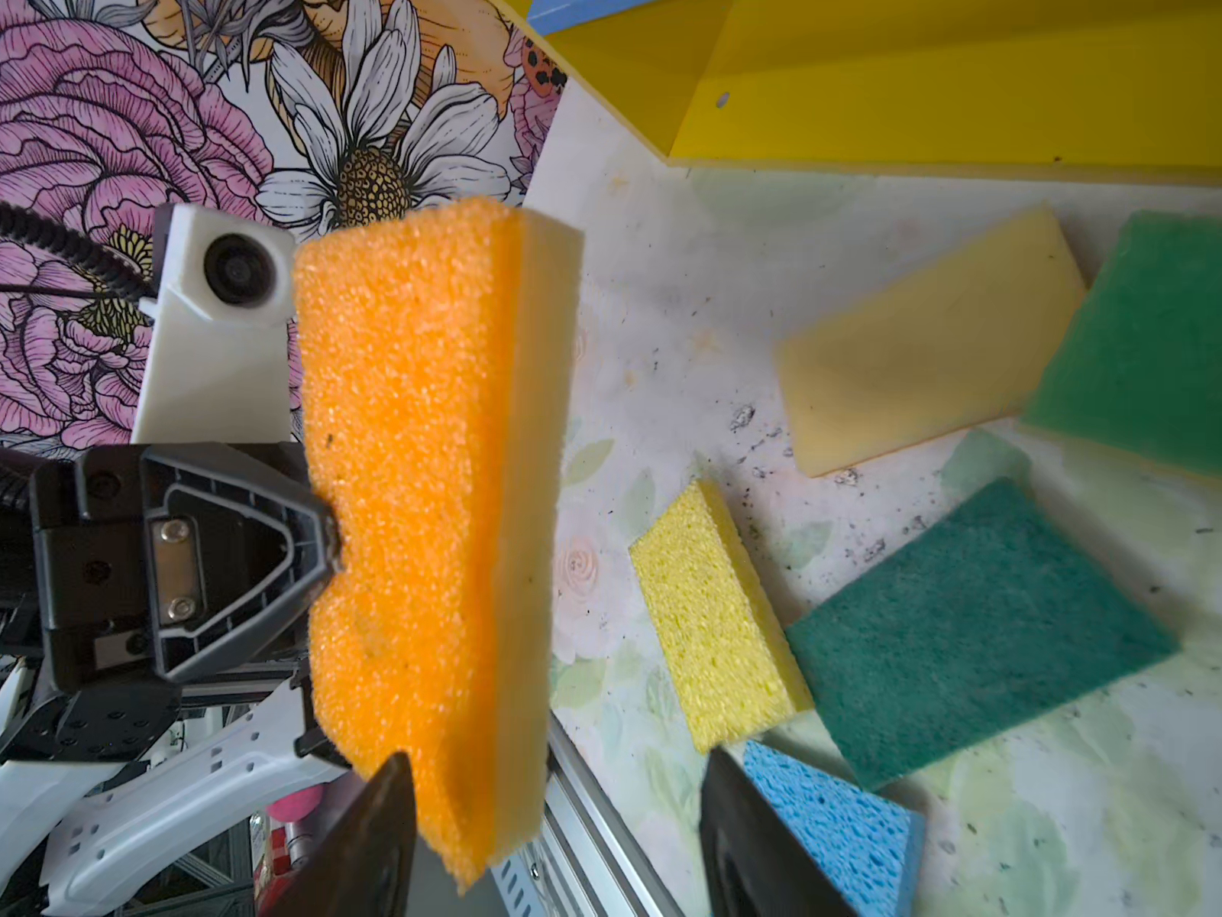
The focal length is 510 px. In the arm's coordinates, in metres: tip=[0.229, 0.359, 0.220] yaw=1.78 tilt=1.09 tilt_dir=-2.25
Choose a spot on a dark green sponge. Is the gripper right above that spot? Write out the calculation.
Dark green sponge: at (990, 625)
Going straight down, the gripper lands at: (901, 706)
Gap right in the picture ≈ 0.035 m
Gap up in the picture ≈ 0.029 m
Picture right, in the arm's axes = (cos(yaw), sin(yaw)) = (cos(1.78), sin(1.78)) = (-0.208, 0.978)
Picture up, in the arm's axes = (-sin(yaw), cos(yaw)) = (-0.978, -0.208)
Move = gap right * picture right + gap up * picture up = 0.035 * (-0.208, 0.978) + 0.029 * (-0.978, -0.208) = (-0.036, 0.028) m
Target = tip + move = (0.229, 0.359) + (-0.036, 0.028) = (0.193, 0.387) m
Distance to move = sqrt((-0.036)^2 + 0.028^2) = 0.046 m
Lined up (within 0.02 m)? 0.046 >= 0.02, so no
